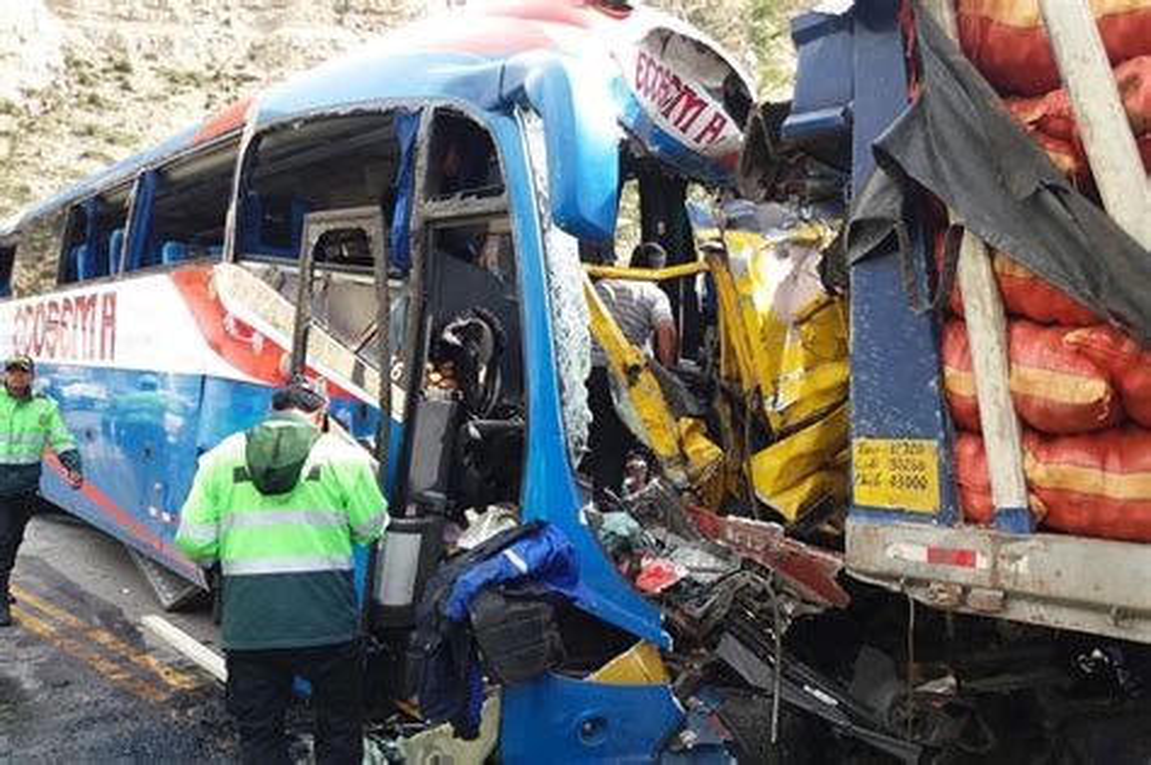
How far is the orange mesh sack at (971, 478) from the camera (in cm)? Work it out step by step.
Opposite edges: (966, 432), (979, 525)
True size ≈ 22.7 cm
Apparent size = √((979 - 966)² + (525 - 432)²) = 94 px
Focal length ≈ 1020 px
Depth = focal length × true size / apparent size = 1020 × 22.7 / 94 = 246.3 cm
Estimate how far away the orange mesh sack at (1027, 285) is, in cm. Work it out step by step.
Opposite edges: (934, 251), (1101, 322)
True size ≈ 41.1 cm
Apparent size = √((1101 - 934)² + (322 - 251)²) = 181 px
Depth = focal length × true size / apparent size = 1020 × 41.1 / 181 = 231.6 cm
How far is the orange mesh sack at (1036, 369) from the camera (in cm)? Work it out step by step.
Opposite edges: (944, 384), (1116, 390)
True size ≈ 38.1 cm
Apparent size = √((1116 - 944)² + (390 - 384)²) = 172 px
Depth = focal length × true size / apparent size = 1020 × 38.1 / 172 = 225.9 cm
